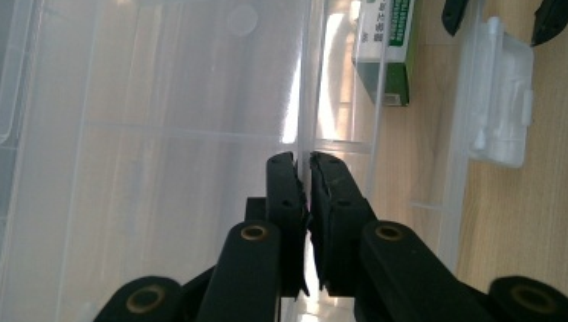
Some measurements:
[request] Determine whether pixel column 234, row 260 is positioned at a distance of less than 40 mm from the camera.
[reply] nope
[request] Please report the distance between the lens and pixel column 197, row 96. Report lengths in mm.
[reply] around 200 mm
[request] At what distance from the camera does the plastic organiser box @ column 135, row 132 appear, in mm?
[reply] around 212 mm
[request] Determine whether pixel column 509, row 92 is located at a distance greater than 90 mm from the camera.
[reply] yep
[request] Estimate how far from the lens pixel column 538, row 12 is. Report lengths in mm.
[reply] around 156 mm
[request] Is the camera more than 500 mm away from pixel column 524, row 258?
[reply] nope
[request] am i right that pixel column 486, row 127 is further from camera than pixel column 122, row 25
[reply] nope
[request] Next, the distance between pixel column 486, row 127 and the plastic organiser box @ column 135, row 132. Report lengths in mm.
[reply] around 198 mm
